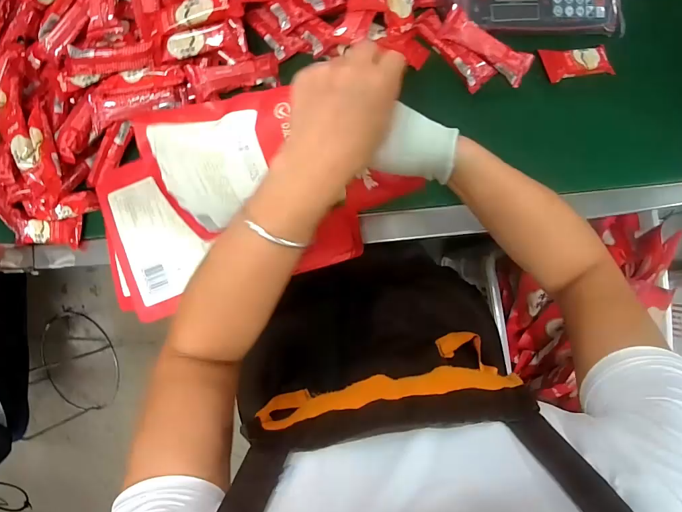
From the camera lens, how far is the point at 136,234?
1.641ft

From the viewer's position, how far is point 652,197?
53.1 centimetres

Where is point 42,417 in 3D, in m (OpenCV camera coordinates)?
(-1.074, 0.630, 1.134)

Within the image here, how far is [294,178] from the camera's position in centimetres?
29.1

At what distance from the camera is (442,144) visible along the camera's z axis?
1.130ft

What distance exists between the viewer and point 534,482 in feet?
0.65

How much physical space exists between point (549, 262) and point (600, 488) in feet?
0.79

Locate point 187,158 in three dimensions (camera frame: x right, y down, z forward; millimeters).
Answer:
(-153, -95, 383)

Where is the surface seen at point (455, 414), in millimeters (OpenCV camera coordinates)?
(81, 114, 271)

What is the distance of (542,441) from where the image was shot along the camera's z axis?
0.737ft

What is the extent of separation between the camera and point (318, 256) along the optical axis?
48.6cm

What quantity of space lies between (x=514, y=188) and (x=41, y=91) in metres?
0.63

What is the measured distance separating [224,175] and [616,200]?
0.56 m

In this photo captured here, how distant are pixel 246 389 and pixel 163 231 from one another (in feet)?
0.83

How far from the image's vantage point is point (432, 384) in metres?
0.31

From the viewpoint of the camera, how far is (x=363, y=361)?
507 millimetres

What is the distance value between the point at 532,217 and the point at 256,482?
0.32 meters
